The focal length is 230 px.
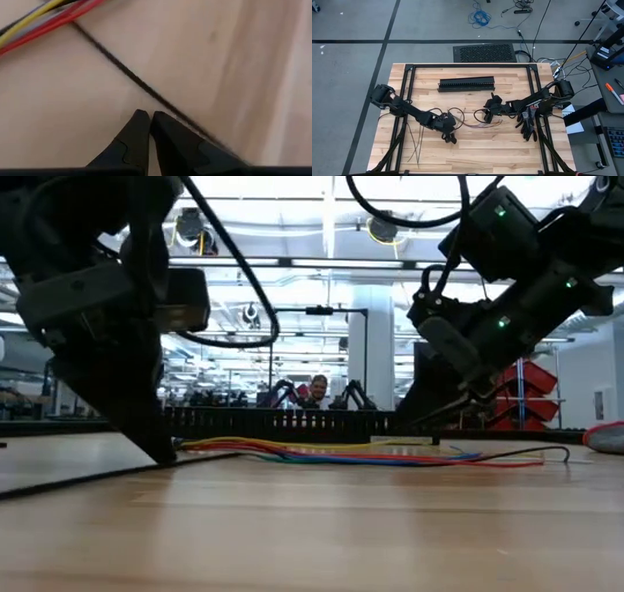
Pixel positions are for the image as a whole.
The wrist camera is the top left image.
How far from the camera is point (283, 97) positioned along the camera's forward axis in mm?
120

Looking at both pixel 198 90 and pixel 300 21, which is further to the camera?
pixel 300 21

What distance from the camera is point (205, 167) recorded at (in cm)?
5.9

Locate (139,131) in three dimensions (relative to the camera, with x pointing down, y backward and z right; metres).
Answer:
(0.015, -0.079, -0.006)

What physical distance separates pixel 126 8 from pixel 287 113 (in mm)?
94

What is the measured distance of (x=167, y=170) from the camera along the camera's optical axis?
0.08 m

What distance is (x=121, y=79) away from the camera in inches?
3.93

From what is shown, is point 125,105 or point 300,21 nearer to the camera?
point 125,105

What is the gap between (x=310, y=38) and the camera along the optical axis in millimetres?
130

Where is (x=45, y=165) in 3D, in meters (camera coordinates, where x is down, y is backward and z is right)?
(0.031, -0.086, -0.044)

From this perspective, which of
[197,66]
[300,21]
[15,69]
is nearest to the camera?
[15,69]

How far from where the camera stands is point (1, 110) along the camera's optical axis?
0.09m

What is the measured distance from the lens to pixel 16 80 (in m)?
0.09

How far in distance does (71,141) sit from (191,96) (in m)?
0.06

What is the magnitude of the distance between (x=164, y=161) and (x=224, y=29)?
71 mm

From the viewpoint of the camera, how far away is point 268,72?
0.391ft
